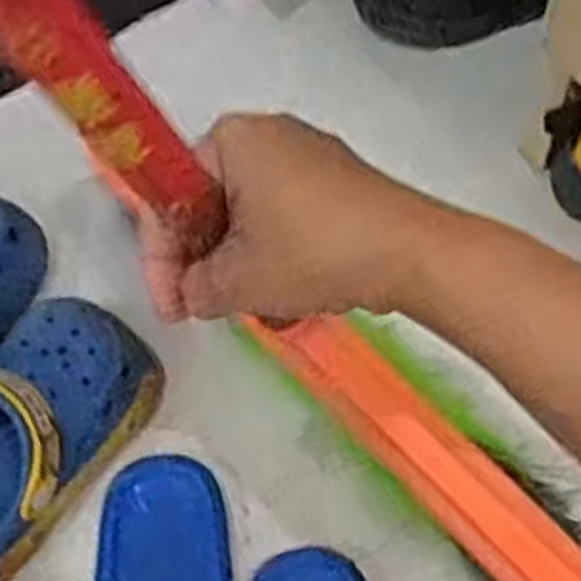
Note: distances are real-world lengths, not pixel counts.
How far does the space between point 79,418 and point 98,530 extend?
0.062 metres

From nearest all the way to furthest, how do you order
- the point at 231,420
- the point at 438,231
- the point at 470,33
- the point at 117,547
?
the point at 438,231
the point at 117,547
the point at 231,420
the point at 470,33

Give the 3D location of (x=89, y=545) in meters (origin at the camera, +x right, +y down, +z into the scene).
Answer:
(-0.111, 0.140, 0.587)

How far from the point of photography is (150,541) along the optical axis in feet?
1.851

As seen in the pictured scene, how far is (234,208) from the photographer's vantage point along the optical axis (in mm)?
355

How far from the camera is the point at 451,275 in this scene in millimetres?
312

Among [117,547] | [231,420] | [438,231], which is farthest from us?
[231,420]

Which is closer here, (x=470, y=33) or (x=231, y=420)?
(x=231, y=420)

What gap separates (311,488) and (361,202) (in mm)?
302

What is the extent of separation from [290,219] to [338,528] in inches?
11.24

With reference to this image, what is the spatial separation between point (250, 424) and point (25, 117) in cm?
29.0

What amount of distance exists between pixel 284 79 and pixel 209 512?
32.7 cm

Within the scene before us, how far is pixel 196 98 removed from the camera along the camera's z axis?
767 mm

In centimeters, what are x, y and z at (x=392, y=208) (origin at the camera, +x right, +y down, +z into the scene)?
(3.1, -2.4, 32.6)

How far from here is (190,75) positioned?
76.8cm

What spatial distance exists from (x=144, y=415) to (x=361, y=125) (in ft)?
0.897

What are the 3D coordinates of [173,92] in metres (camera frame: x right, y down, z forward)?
(-0.079, -0.133, 0.764)

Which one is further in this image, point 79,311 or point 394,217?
point 79,311

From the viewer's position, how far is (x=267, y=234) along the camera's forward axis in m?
0.349

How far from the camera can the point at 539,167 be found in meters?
0.699

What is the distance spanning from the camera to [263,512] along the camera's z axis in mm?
595

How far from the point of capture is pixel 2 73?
0.785 meters

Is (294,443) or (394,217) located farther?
(294,443)
